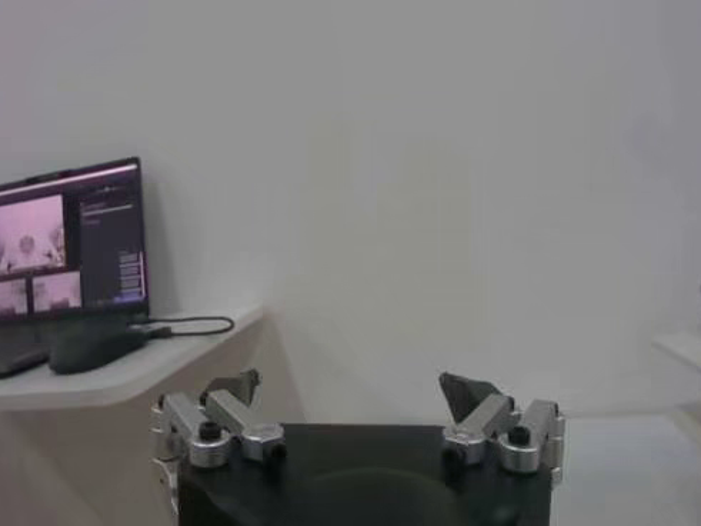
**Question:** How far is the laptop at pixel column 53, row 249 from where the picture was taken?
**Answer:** 73.4 cm

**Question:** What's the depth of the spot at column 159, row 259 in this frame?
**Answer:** 74.2 cm

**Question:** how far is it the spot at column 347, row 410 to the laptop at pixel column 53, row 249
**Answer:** 53.3 cm

